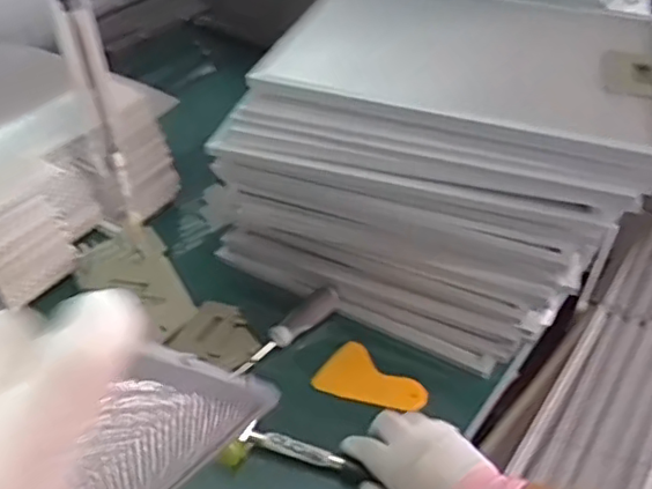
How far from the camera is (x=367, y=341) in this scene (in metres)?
0.75

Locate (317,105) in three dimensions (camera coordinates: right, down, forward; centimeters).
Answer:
(-0.7, -11.8, 57.5)

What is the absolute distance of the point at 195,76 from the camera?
142.0cm

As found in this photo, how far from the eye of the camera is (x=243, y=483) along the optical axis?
667mm

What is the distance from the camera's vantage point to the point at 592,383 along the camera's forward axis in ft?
3.47

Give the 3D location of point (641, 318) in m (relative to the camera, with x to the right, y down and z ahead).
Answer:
(0.428, 0.100, 0.941)

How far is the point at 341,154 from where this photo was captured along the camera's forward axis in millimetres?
590

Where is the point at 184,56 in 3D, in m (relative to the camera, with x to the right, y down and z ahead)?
(-0.285, -0.380, 1.351)

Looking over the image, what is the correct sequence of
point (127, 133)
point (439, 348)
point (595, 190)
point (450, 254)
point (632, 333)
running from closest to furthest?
1. point (595, 190)
2. point (450, 254)
3. point (439, 348)
4. point (127, 133)
5. point (632, 333)

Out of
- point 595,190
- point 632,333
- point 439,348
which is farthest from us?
point 632,333

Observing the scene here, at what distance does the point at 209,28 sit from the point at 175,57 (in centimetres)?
10.2

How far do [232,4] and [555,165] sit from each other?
880 mm

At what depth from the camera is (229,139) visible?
23.85 inches

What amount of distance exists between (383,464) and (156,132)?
50.1cm

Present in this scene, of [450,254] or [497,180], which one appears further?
[450,254]

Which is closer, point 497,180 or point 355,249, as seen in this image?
point 497,180

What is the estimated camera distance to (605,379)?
1.04 m

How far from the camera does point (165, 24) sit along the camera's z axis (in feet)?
4.27

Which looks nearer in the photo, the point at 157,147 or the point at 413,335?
the point at 413,335

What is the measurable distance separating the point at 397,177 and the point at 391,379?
0.21 meters

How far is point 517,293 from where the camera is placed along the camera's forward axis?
0.64m

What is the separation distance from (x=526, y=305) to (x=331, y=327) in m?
0.21

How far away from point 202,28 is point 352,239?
2.539 ft
